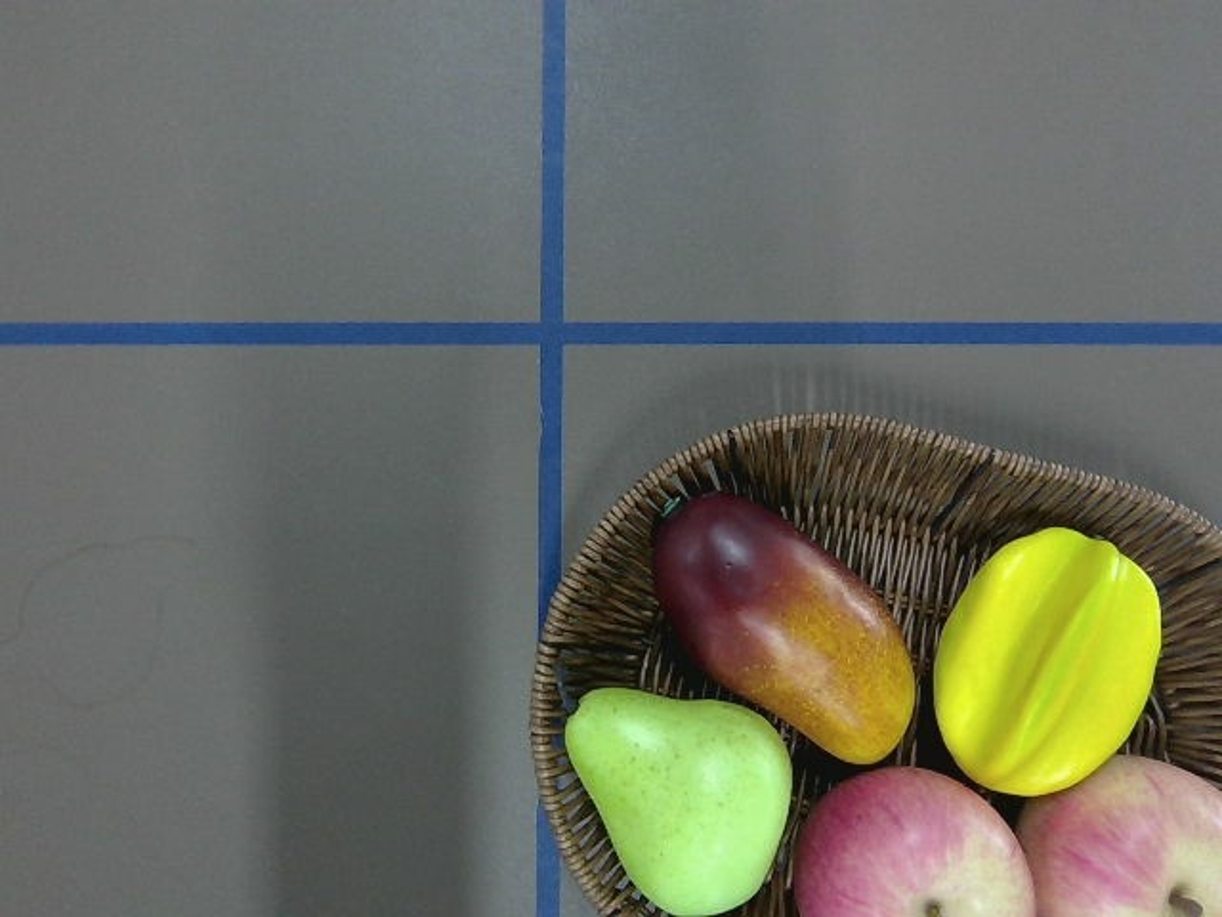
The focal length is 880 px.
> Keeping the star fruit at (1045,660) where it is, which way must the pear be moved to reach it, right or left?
right
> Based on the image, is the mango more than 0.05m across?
yep
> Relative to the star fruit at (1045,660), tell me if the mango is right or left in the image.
left
